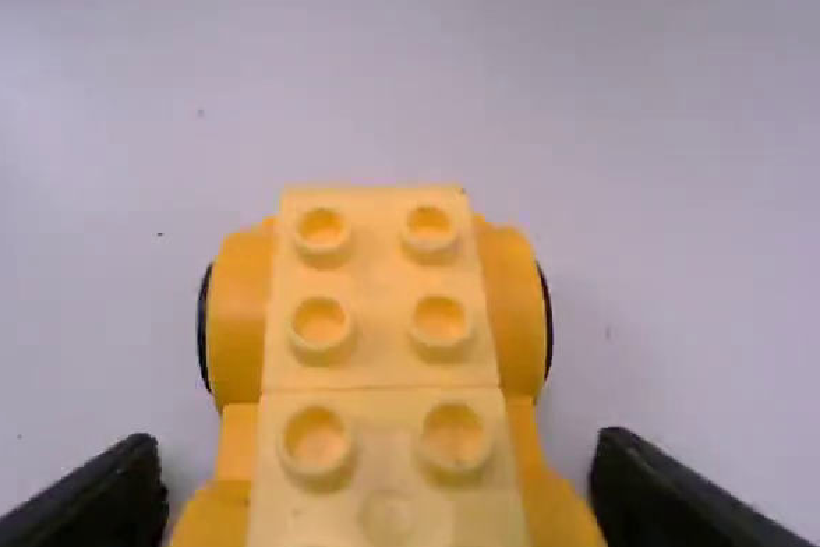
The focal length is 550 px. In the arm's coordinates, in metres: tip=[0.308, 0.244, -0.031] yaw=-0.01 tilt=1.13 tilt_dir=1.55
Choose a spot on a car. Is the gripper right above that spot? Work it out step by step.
Car: pixel (381, 341)
Spot straight below the gripper: (379, 462)
Error right in the picture ≈ 0.000 m
Error up in the picture ≈ 0.007 m
Picture right, in the arm's axes = (cos(yaw), sin(yaw)) = (cos(-0.01), sin(-0.01)) = (1.000, -0.010)
Picture up, in the arm's axes = (-sin(yaw), cos(yaw)) = (0.010, 1.000)
Move = error right * picture right + error up * picture up = 0.000 * (1.000, -0.010) + 0.007 * (0.010, 1.000) = (0.000, 0.007) m
Target = tip + move = (0.308, 0.244) + (0.000, 0.007) = (0.308, 0.251) m
Distance to move = sqrt(0.000^2 + 0.007^2) = 0.007 m
Lined up (within 0.02 m)? 0.007 < 0.02, so yes
